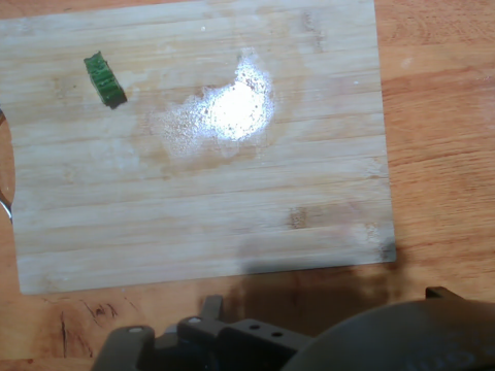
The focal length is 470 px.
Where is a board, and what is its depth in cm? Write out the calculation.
Position in the image: (215, 180)
Edges: (14, 157), (383, 123)
Apparent size = sqrt((383 - 14)**2 + (157 - 123)**2) = 371 px
Actual size ~ 32.4 cm
Distance = focal length * actual size / apparent size = 470 * 32.4 / 371 = 41.0 cm
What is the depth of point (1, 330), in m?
0.430
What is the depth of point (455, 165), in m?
0.426
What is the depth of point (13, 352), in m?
0.431
